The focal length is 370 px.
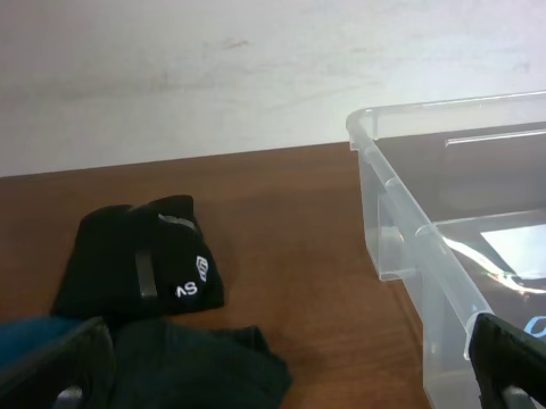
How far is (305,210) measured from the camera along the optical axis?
0.452 metres

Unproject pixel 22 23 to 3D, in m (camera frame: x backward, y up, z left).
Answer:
(-0.540, 0.257, 0.355)

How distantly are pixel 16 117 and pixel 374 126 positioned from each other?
0.573m

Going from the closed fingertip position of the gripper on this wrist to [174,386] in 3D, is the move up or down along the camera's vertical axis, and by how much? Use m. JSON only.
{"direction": "down", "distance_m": 0.079}

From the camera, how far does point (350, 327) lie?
29.5 cm

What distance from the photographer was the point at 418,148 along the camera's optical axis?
35.2 cm

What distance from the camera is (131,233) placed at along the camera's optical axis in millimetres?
351

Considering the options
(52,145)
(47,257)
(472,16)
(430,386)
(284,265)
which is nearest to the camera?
(430,386)

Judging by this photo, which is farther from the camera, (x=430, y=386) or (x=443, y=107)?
(x=443, y=107)

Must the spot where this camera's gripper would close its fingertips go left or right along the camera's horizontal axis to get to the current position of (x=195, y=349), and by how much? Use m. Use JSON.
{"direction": "left", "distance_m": 0.056}

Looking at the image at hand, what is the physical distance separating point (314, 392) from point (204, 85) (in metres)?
0.475

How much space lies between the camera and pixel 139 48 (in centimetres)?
55.4

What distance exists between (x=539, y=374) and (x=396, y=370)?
21.4 cm

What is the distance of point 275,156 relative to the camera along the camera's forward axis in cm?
60.4

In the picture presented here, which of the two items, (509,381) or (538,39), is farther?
(538,39)

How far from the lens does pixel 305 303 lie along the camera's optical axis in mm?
325

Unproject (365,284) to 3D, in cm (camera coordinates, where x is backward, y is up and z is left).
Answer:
(-33.4, -7.3, -8.5)

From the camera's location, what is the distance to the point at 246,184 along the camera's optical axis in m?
0.529

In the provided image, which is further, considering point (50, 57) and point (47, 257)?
point (50, 57)

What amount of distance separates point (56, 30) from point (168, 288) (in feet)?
1.497

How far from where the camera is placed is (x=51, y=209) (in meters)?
0.532

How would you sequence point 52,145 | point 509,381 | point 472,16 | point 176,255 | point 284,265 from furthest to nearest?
1. point 52,145
2. point 472,16
3. point 284,265
4. point 176,255
5. point 509,381

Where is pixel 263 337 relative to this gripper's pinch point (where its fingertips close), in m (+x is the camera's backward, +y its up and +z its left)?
(-0.178, -0.065, 0.011)

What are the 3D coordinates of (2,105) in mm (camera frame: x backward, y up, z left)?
(-597, 156, 422)

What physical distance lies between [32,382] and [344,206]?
405 millimetres

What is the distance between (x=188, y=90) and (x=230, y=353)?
0.452 m

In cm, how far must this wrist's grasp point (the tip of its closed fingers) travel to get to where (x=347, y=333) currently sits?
21.5
